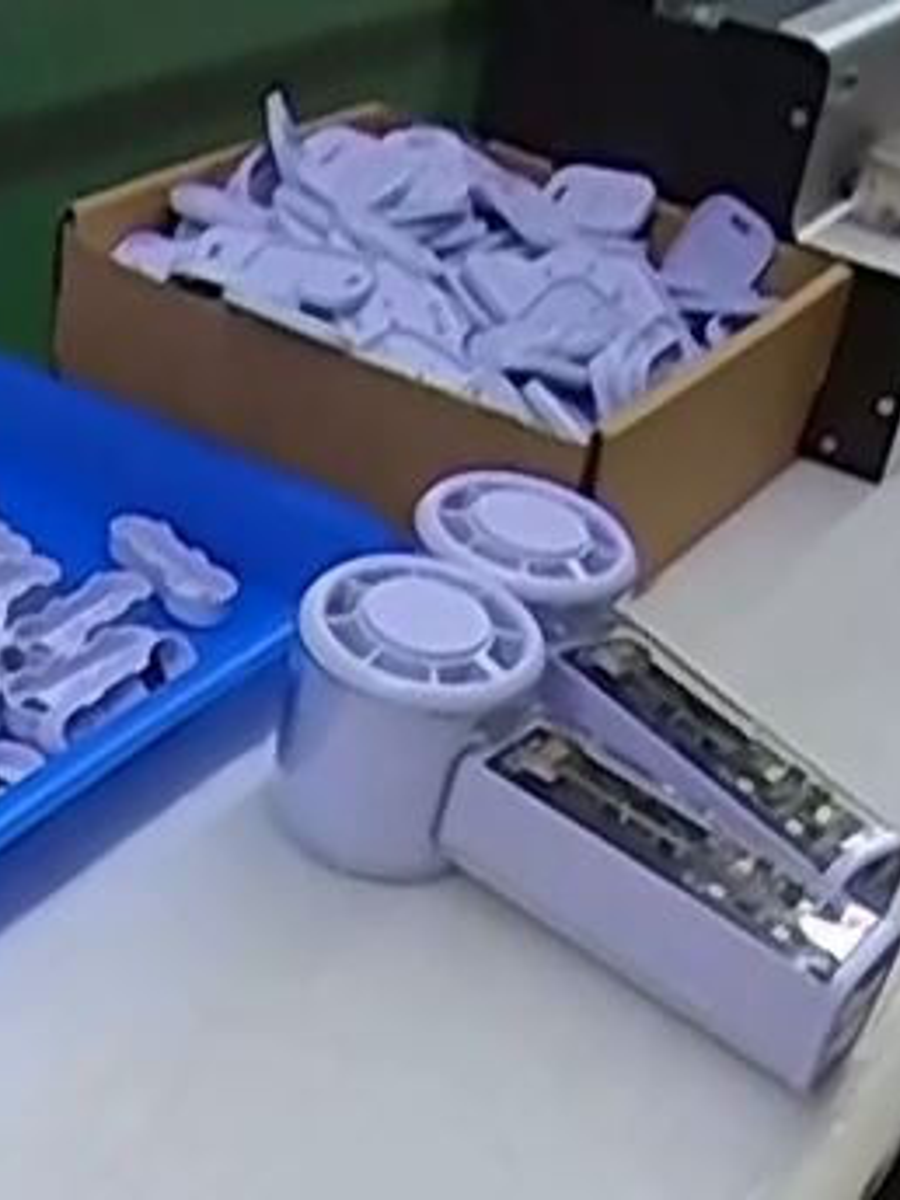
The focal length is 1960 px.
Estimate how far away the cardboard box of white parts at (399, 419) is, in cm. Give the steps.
Edge pixels: (53, 286), (804, 424)
Physical size: about 24.9 cm
Size in pixels = sqrt((804 - 53)^2 + (424 - 286)^2) = 764 px
Distance = focal length * physical size / size in pixels = 1960 * 24.9 / 764 = 63.9 cm
